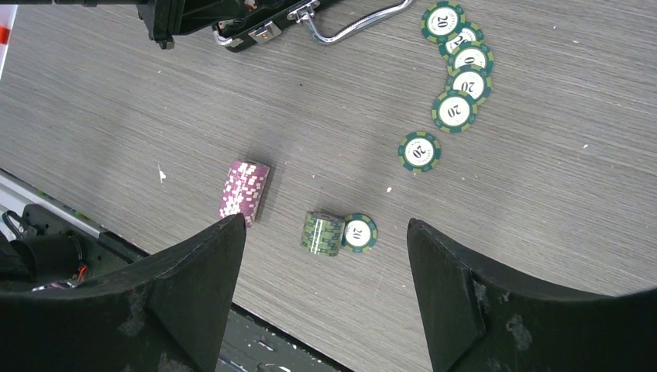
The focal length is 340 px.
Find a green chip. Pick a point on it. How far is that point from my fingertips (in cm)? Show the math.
Where the fingertips would meet: at (323, 225), depth ≈ 14.9 cm
Green chip: at (418, 151), depth ≈ 32.4 cm
Ahead = object depth - fingertip depth = 32.4 - 14.9 = 17.5 cm
Right of the fingertips ≈ 8.8 cm
Down from the fingertips ≈ -5.1 cm
Straight-line distance = √(ahead² + right² + down²) = √(17.5² + 8.8² + (-5.1)²) = 20.2 cm
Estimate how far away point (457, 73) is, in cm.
30.9
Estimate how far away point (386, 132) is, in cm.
33.6
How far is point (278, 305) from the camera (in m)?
0.373
